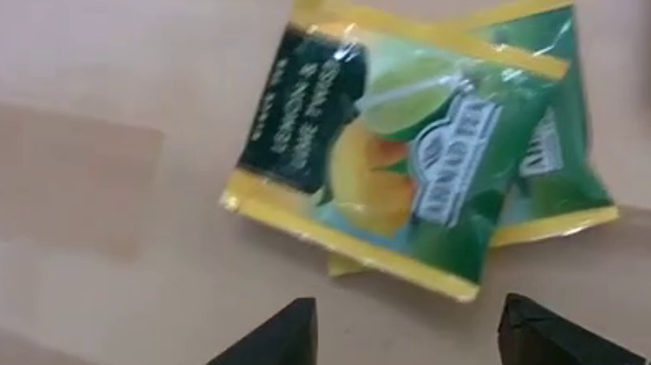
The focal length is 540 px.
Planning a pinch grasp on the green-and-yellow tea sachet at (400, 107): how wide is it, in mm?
Around 74 mm

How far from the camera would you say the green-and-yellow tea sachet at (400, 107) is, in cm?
Around 14.2 cm

